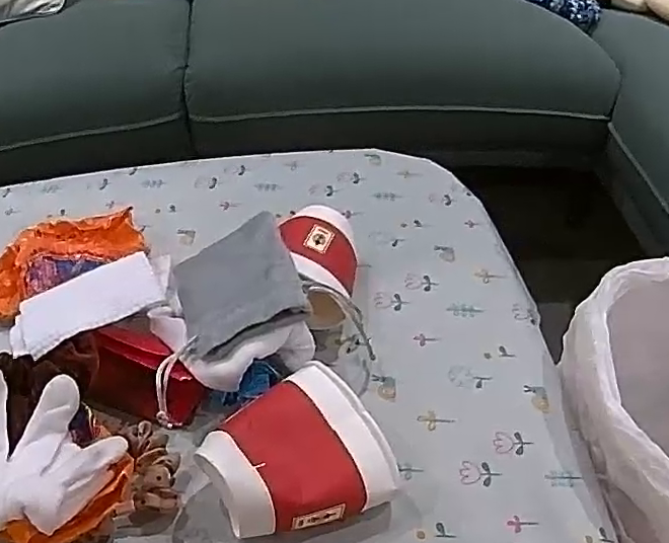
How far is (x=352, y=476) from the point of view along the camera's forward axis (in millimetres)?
297

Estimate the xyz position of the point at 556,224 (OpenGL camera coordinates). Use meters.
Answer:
(0.464, 0.113, -1.249)

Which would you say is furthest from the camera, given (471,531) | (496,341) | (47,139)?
(47,139)

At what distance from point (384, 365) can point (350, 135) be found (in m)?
0.617

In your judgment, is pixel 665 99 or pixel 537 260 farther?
pixel 537 260

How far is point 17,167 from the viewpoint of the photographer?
2.857ft

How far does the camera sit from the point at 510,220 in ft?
4.078

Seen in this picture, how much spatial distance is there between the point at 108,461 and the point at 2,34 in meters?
0.979

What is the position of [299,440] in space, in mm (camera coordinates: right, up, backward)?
(-17, -83, -301)

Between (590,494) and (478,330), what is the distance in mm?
134

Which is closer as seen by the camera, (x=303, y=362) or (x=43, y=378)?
(x=43, y=378)

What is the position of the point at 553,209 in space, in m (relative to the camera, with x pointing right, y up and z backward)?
(0.471, 0.148, -1.284)

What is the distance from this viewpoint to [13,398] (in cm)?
30.9

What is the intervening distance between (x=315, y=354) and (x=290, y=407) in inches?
3.23

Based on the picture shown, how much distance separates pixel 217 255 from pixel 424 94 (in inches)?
24.52

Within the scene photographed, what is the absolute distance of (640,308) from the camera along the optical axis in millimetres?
440

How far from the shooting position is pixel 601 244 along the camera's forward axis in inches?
47.83

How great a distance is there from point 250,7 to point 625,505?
3.063 ft

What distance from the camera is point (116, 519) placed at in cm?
30.0

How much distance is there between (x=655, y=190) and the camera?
32.97 inches

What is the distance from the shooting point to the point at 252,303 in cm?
35.1

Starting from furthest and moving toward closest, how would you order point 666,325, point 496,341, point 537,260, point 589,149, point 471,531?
point 537,260, point 589,149, point 666,325, point 496,341, point 471,531

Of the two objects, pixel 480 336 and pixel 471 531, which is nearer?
pixel 471 531
